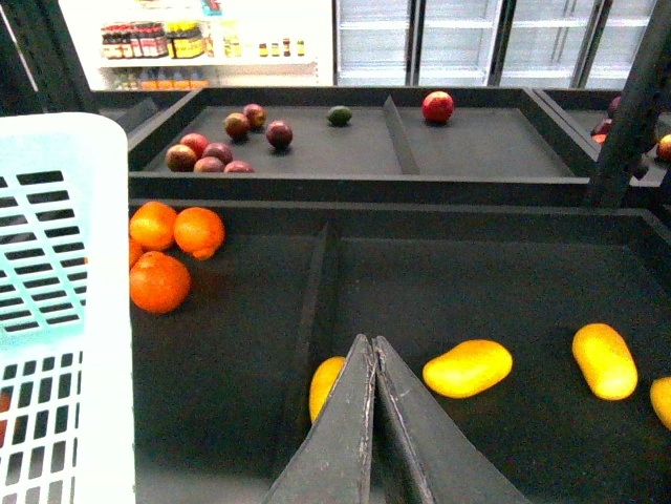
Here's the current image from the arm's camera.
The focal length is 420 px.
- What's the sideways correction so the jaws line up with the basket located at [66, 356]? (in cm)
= 25.1 to the left
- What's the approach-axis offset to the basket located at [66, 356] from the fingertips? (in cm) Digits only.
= 20.0
